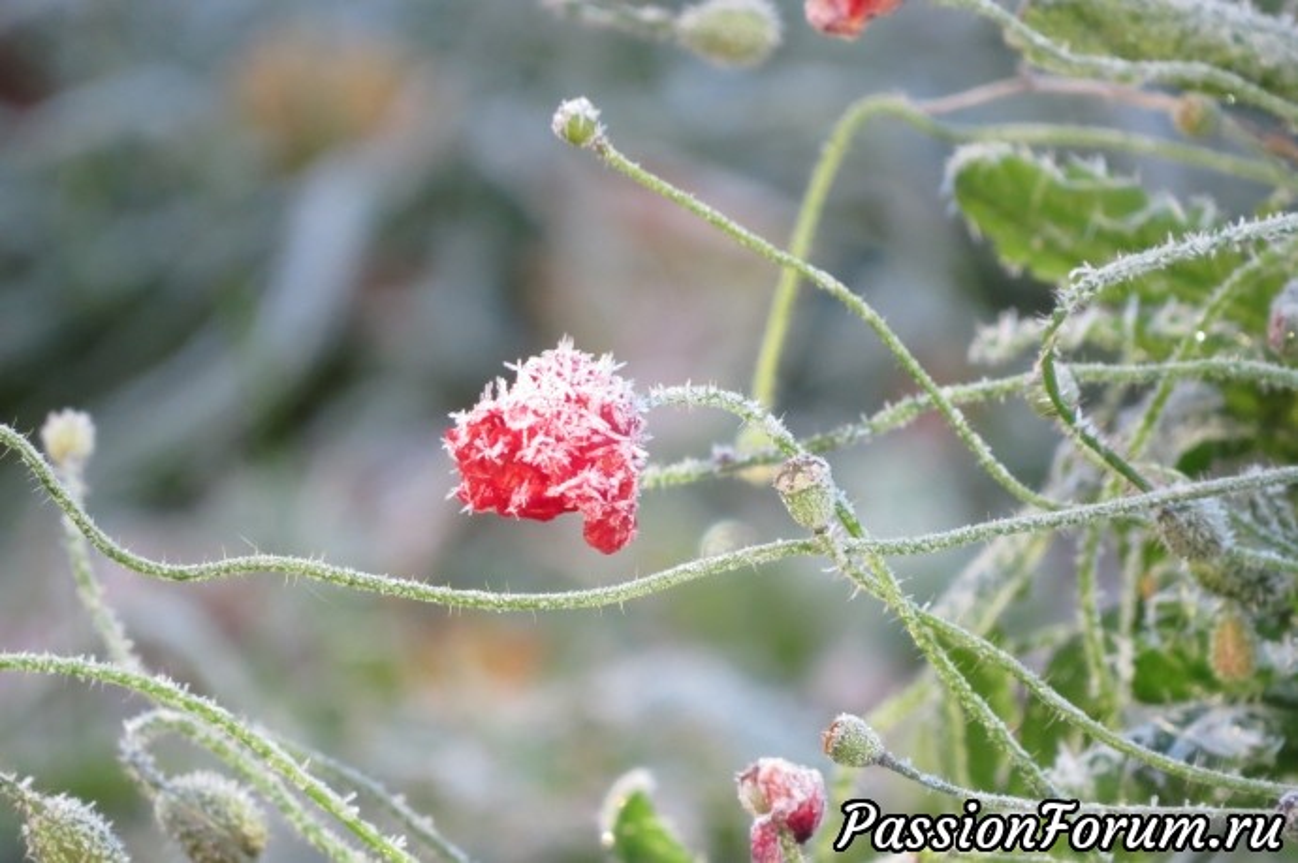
For the frost-covered leaf at pixel (1075, 217), the width is 2.6 centimeters.
The estimated depth of the green stem at pixel (841, 298) from the camera is 45.9 centimeters.
From the image, the width of the green stem at pixel (841, 298) is estimated at 0.3 centimeters.
